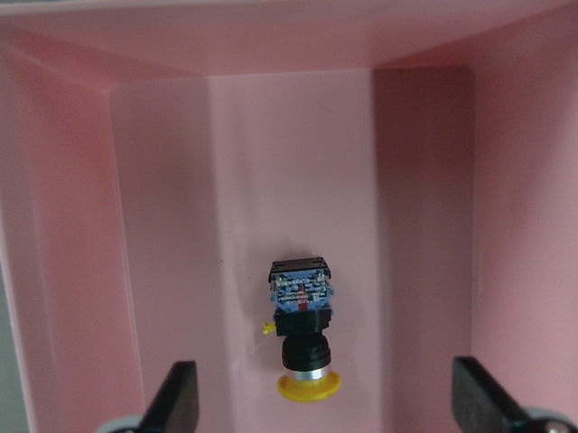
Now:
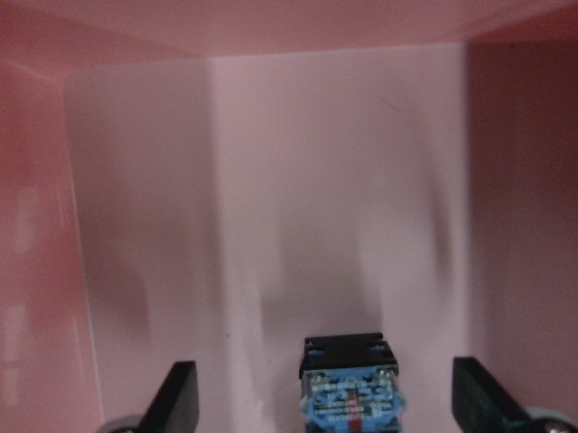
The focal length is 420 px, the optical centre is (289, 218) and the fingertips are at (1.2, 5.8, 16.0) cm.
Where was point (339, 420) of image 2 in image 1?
[293, 304]
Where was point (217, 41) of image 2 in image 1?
[213, 66]
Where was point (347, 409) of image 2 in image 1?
[298, 297]
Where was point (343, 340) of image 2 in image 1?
[297, 260]
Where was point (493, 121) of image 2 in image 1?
[389, 120]
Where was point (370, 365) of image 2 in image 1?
[312, 269]
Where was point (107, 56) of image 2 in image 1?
[142, 76]
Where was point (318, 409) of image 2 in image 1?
[280, 297]
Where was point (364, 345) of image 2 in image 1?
[309, 261]
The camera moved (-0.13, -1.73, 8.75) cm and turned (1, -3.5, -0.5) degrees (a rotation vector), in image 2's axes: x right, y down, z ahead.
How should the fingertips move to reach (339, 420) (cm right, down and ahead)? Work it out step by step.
Match in image 1: (293, 304)
Lens distortion: small
Without the rotation = (293, 304) rotated by (-1, 3.5, 0.5) degrees = (318, 312)
Shift in y = 312 − 420 = -108 px
Pixels from centre = 312 − 218 = 94 px
Depth = (focal length × move down − pixels from centre × move ahead) / shift = (420 × (-1.73) − 94 × 8.75) / (-108) = (-726.6 − 822.5) / (-108) = -1549.1 / (-108) = 14.3 cm
Right of the camera = (x − centre x) × depth / focal length = (339 − 289) × 14.3 / 420 = 1.7 cm
Down from the camera = (y − centre y) × depth / focal length = (420 − 218) × 14.3 / 420 = 6.9 cm
Offset = (right, down, depth) − fingertips = (1.7, 6.9, 14.3) − (1.2, 5.8, 16.0) = (0.5, 1.1, -1.7) cm
Between the fingers? maybe
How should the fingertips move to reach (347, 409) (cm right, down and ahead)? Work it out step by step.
Match in image 1: (298, 297)
Lens distortion: small
Without the rotation = (298, 297) rotated by (-1, 3.5, 0.5) degrees = (323, 305)
Shift in y = 305 − 409 = -104 px
Pixels from centre = 305 − 218 = 87 px
Depth = (focal length × move down − pixels from centre × move ahead) / shift = (420 × (-1.73) − 87 × 8.75) / (-104) = (-726.6 − 761.25) / (-104) = -1487.85 / (-104) = 14.3 cm
Right of the camera = (x − centre x) × depth / focal length = (347 − 289) × 14.3 / 420 = 2.0 cm
Down from the camera = (y − centre y) × depth / focal length = (409 − 218) × 14.3 / 420 = 6.5 cm
Offset = (right, down, depth) − fingertips = (2.0, 6.5, 14.3) − (1.2, 5.8, 16.0) = (0.8, 0.7, -1.7) cm
Between the fingers? yes
